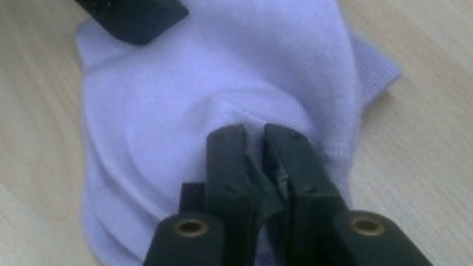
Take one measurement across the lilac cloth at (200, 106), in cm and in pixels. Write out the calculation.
True span: about 9.1 cm
Endpoints: (87, 144), (372, 49)
Span in pixels = sqrt((372 - 87)^2 + (144 - 49)^2) = 300 px
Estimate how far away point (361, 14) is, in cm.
14.3
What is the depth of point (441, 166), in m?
0.120
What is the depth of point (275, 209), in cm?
7.8
